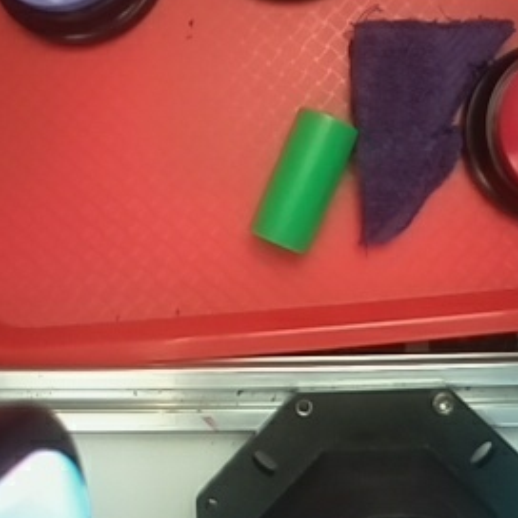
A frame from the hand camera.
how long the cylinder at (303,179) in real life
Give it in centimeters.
Roughly 6.2 centimeters.
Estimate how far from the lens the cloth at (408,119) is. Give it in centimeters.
About 28.4 centimeters.
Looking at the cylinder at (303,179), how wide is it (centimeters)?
Roughly 2.9 centimeters.
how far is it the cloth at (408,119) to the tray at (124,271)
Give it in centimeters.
Straight line: 14.9 centimeters.
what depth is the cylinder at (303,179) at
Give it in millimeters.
Around 277 millimeters.
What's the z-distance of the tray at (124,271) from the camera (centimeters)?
The tray at (124,271) sits about 29.3 centimeters away.
